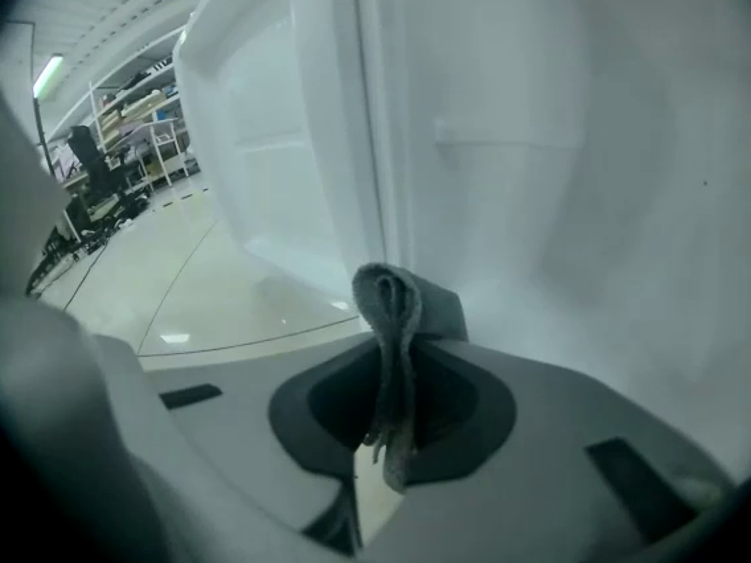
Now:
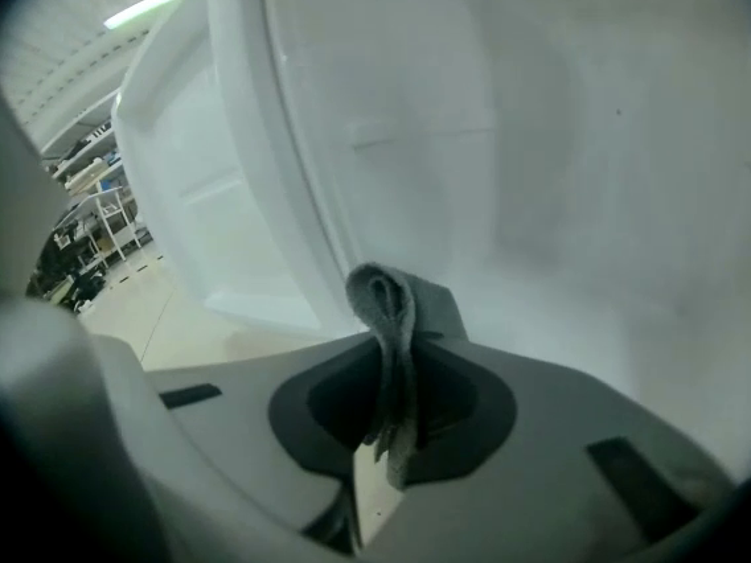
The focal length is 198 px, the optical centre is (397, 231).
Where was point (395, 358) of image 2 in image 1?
on the gripper
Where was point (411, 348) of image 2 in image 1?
on the gripper
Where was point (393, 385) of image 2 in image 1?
on the gripper
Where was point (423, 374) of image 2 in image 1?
on the gripper
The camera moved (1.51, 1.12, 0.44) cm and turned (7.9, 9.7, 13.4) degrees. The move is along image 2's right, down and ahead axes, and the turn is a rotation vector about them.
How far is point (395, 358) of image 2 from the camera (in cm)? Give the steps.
In image 1: it moves with the camera, so can't triangulate
Depth by eye ≈ 8.8 cm
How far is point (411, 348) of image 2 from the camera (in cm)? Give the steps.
In image 1: it moves with the camera, so can't triangulate
Depth by eye ≈ 8.8 cm
